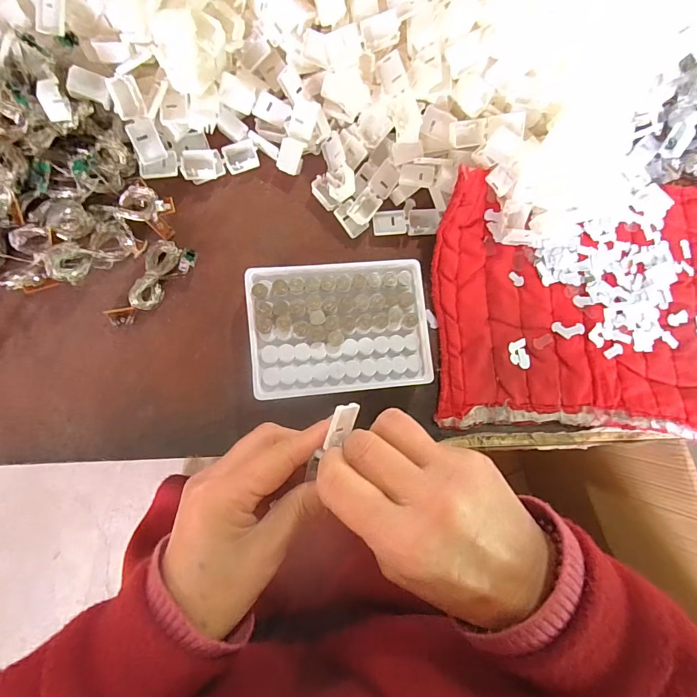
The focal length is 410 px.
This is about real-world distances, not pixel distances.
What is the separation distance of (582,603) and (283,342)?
22.4cm

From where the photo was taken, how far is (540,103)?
319 mm

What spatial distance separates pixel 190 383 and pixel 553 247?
0.320 m

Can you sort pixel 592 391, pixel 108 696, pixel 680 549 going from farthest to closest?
pixel 680 549, pixel 592 391, pixel 108 696

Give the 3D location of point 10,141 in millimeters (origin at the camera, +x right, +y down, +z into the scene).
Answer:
(-234, -143, 284)

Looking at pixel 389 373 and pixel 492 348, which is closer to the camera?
pixel 389 373

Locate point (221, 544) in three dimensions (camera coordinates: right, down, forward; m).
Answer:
(-0.062, 0.096, 0.200)

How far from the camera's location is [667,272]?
1.201ft

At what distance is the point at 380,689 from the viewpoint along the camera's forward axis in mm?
205

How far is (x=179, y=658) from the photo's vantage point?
0.187 metres

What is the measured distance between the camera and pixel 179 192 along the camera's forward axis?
13.09 inches

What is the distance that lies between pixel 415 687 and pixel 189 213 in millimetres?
341

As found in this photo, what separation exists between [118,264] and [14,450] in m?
0.153

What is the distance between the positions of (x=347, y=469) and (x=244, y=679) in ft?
0.453

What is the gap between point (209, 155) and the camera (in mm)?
323

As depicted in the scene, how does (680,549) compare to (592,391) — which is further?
(680,549)

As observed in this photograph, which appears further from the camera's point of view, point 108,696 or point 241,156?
point 241,156

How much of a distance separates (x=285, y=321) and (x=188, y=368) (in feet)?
0.283

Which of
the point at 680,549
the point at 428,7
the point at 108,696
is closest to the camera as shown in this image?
the point at 108,696

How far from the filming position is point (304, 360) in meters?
0.299

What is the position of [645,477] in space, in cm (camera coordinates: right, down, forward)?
(50.0, 21.8, 69.1)

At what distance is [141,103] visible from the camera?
0.977ft

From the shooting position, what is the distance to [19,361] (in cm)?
30.2
